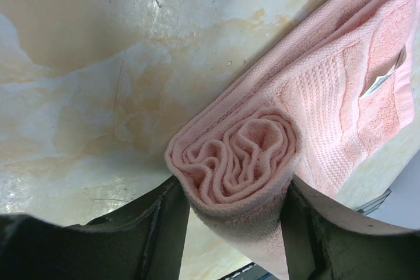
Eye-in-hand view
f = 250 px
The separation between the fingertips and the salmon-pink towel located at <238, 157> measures 2.5 centimetres.
